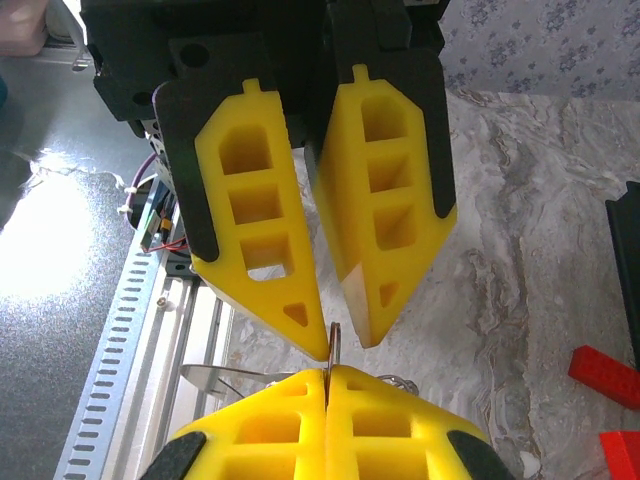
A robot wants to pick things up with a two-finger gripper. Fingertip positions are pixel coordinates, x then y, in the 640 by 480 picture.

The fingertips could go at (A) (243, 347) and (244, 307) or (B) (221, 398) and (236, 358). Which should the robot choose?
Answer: B

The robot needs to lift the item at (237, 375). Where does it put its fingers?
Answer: [[218, 406], [233, 355]]

